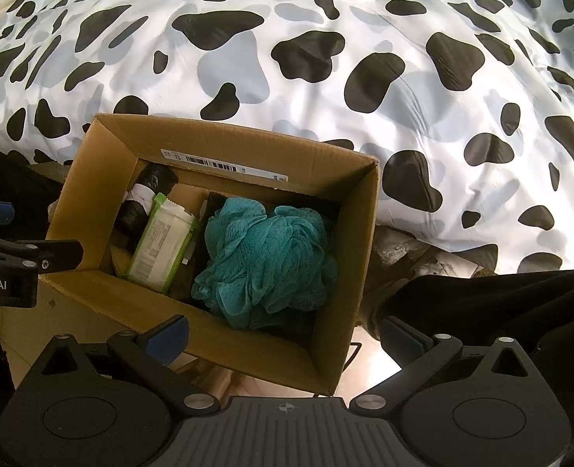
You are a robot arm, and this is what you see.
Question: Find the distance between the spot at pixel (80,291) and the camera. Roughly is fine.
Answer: 20 cm

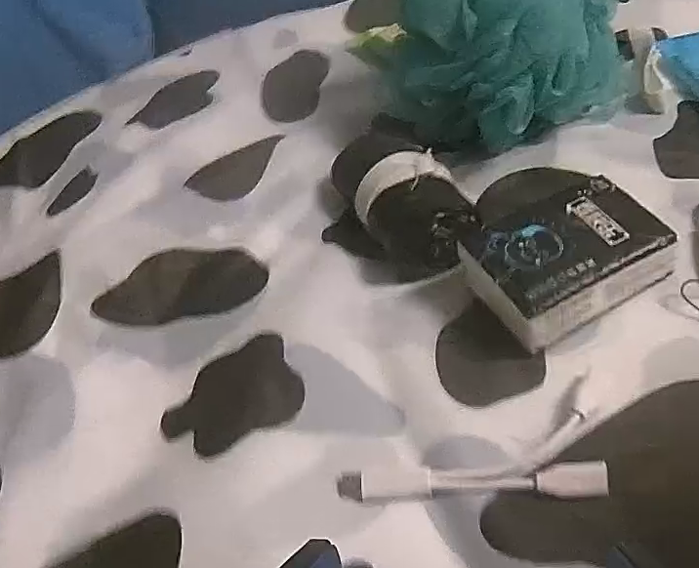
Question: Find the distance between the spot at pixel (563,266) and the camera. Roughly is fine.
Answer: 26 cm

